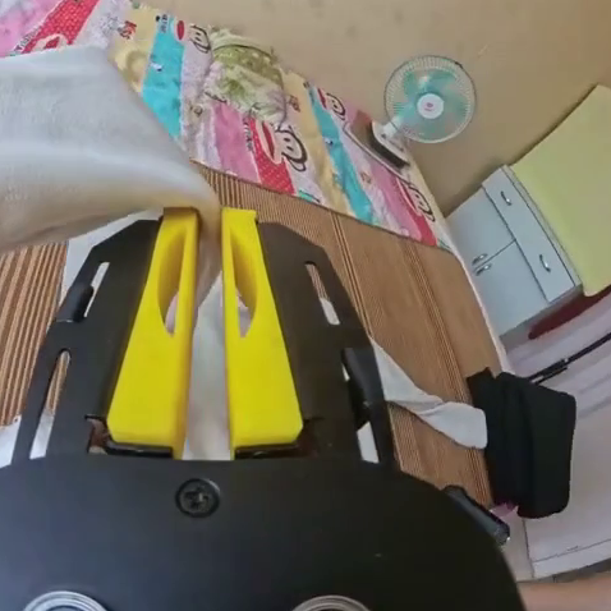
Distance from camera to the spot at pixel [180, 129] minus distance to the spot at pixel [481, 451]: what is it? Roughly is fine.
Estimated -242 millimeters.
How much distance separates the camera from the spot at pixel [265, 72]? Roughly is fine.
Looks like 1031 millimeters.
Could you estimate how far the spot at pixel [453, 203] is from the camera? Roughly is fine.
It's roughly 2399 millimeters from the lens.
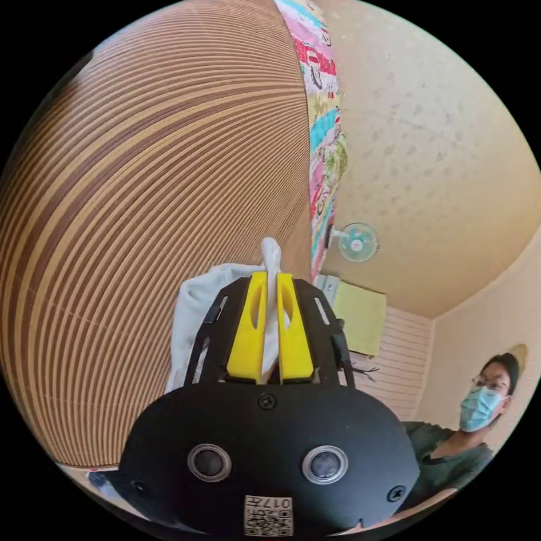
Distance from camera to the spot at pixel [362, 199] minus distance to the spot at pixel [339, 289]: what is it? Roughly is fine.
Estimated -1158 millimeters.
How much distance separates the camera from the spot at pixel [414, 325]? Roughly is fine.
Looks like 2125 millimeters.
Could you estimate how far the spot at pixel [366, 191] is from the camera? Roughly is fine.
It's roughly 1140 millimeters from the lens.
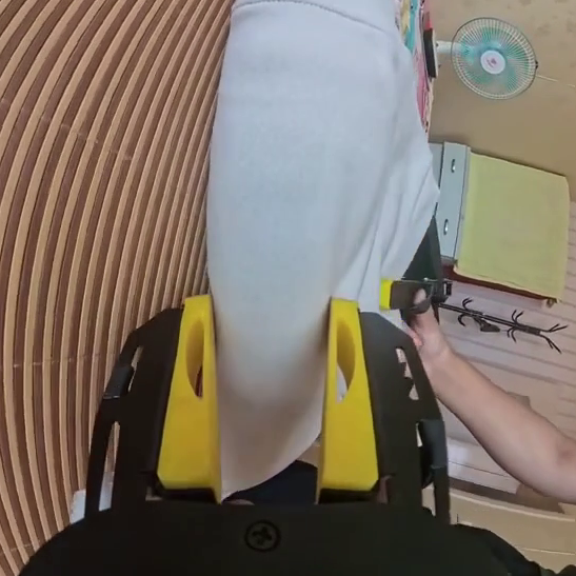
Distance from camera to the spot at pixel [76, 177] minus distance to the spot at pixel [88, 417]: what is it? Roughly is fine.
Estimated -23 millimeters.
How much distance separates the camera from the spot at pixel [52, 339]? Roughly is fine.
Looks like 108 millimeters.
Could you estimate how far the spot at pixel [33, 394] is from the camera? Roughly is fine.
It's roughly 100 millimeters from the lens.
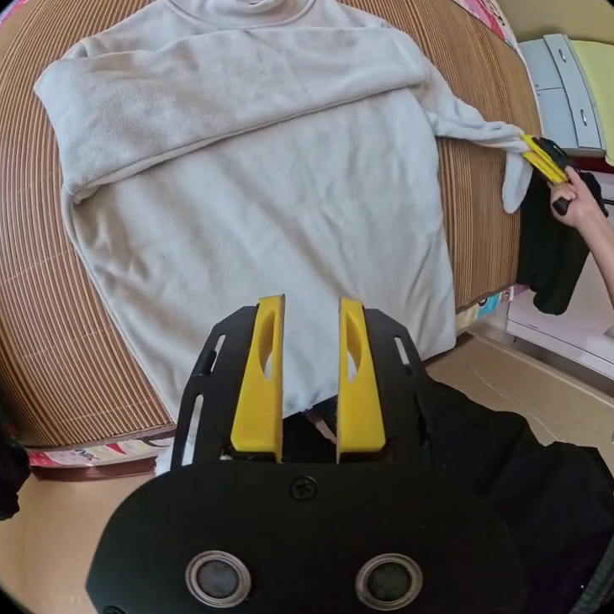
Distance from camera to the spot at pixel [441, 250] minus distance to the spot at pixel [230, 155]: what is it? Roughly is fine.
Estimated 138 millimeters.
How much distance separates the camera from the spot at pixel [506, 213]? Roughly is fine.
Looks like 440 millimeters.
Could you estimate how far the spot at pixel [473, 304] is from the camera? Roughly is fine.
It's roughly 460 millimeters from the lens.
